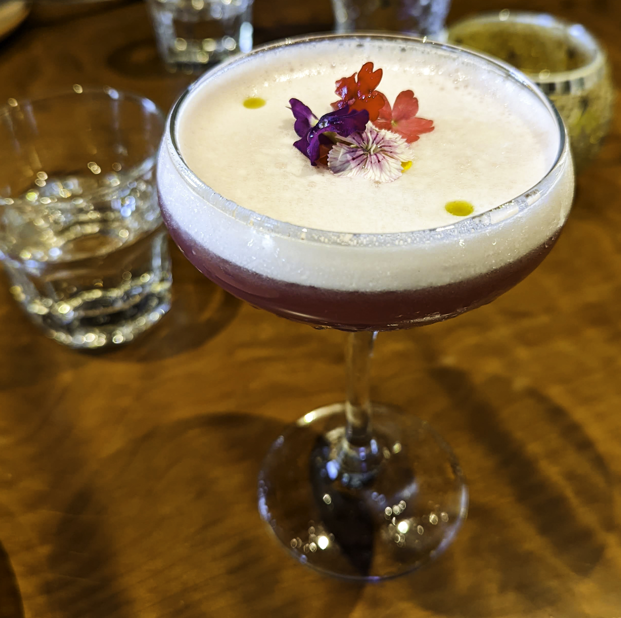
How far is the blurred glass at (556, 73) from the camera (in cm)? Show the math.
Endpoints: (461, 19), (596, 154)
Physical span ≈ 8.3 cm
Span in pixels = √((596 − 461)² + (154 − 19)²) = 191 px
Focal length ≈ 680 px
Depth = focal length × physical span ÷ span in pixels = 680 × 8.3 ÷ 191 = 29.5 cm
